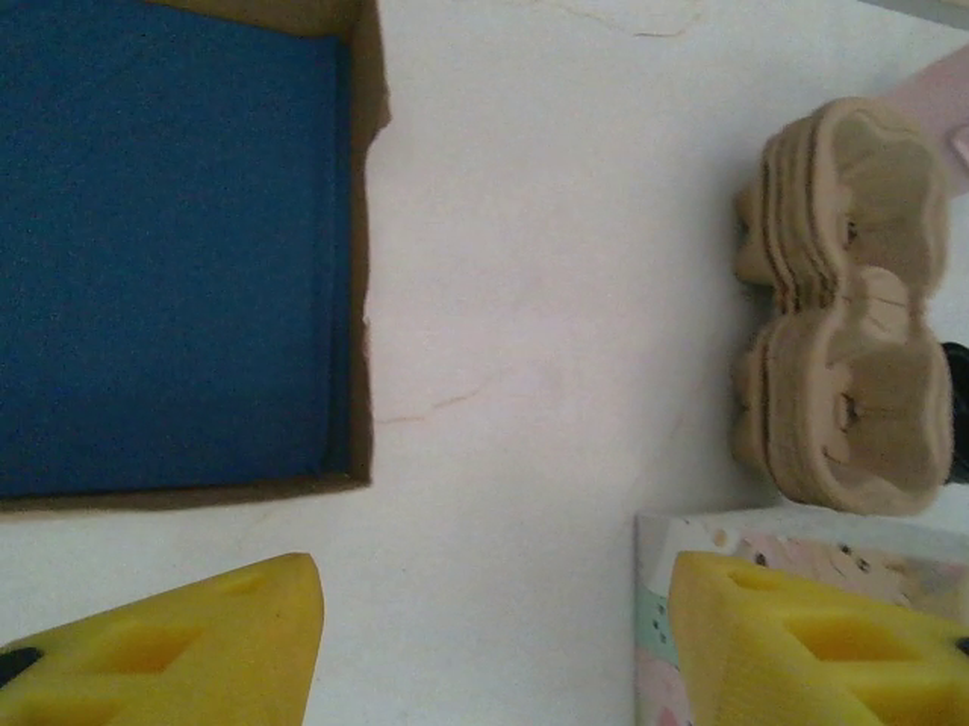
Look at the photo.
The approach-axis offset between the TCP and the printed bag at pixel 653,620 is 13.9 cm.
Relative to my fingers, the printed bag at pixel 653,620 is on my right.
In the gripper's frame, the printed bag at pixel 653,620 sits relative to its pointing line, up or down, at 17.0 cm down.
